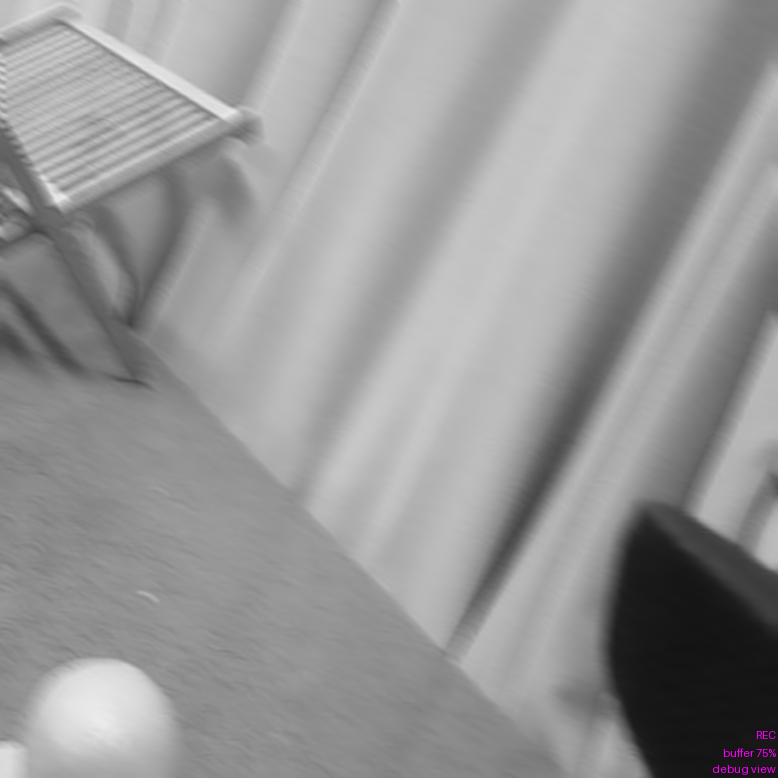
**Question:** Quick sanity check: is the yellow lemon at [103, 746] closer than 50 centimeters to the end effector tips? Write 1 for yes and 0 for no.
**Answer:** 1

